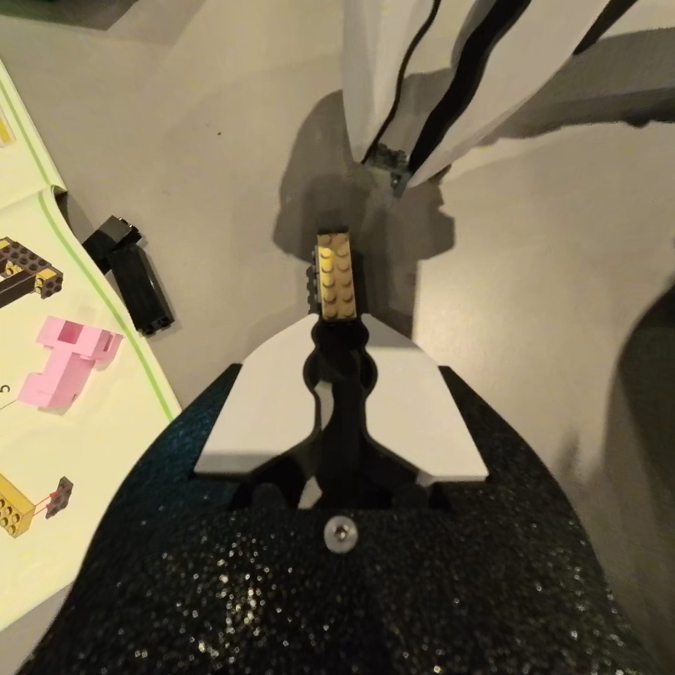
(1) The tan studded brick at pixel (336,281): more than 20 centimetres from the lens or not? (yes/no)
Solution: No.
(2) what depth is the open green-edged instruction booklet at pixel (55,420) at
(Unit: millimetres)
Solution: 134 millimetres.
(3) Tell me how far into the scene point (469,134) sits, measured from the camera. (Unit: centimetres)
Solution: 9.7 centimetres.
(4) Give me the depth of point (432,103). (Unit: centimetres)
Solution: 18.8 centimetres.
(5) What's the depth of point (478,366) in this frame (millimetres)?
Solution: 141 millimetres.
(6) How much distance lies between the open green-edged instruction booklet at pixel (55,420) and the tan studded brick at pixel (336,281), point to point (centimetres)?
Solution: 14.8 centimetres.
